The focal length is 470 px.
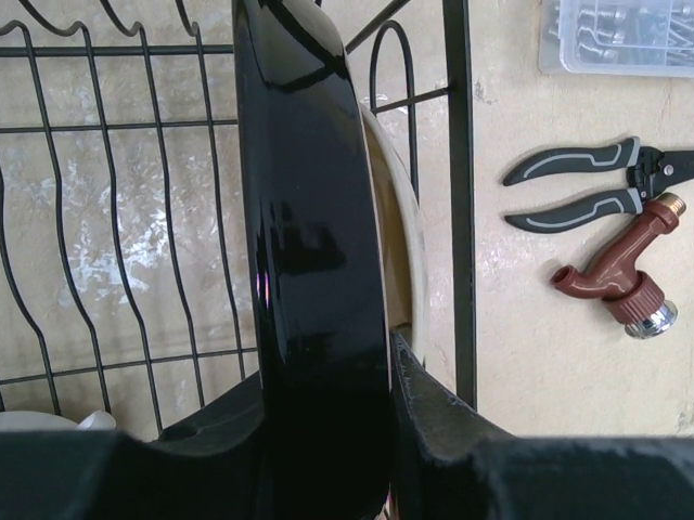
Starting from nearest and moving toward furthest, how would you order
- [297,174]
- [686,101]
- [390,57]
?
[297,174] < [390,57] < [686,101]

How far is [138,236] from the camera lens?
28.1cm

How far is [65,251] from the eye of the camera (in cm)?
27.6

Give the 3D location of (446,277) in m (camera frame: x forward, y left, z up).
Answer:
(0.320, -0.069, -0.012)

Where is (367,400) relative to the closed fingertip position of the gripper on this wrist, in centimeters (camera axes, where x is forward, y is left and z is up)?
(-6.1, -0.2, -0.1)

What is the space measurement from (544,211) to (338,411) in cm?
27.9

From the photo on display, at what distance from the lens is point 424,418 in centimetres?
7.9

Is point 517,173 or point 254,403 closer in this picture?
point 254,403

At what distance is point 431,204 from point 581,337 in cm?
16.6

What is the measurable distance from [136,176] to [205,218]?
0.044 m

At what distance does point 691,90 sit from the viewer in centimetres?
32.3

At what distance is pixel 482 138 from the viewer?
304 mm

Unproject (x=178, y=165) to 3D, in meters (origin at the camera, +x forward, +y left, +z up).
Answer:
(0.276, 0.097, 0.055)

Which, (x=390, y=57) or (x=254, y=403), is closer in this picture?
(x=254, y=403)

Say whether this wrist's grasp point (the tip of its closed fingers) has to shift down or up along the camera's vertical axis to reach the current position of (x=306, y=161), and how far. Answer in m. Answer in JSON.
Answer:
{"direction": "up", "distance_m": 0.043}

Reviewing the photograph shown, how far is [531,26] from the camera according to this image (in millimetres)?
294

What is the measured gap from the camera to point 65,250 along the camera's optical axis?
27.6 cm

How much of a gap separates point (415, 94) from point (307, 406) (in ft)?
0.808

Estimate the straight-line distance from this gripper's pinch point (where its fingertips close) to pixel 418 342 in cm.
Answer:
2.9

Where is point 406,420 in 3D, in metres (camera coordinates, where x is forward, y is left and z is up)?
(0.078, -0.010, -0.027)

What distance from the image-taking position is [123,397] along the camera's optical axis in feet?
0.980

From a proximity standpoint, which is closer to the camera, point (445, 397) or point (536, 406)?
point (445, 397)

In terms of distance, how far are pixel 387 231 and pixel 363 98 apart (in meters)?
0.147

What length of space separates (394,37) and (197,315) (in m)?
0.209

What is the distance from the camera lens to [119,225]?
0.278 m

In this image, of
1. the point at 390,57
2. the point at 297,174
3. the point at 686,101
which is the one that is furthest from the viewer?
the point at 686,101

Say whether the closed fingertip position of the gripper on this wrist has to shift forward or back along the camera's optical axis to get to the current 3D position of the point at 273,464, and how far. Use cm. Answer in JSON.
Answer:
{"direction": "back", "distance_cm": 6.7}
